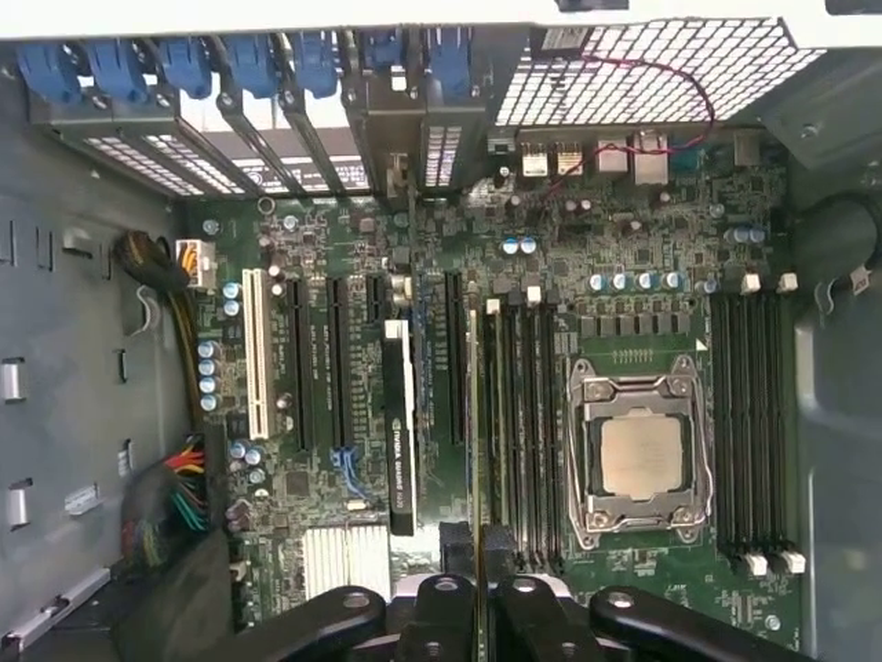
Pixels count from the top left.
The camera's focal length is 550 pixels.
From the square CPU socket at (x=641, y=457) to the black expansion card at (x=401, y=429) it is 14.2 cm.
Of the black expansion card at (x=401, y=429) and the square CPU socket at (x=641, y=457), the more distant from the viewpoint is the square CPU socket.
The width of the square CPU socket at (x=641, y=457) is 4.5 cm.
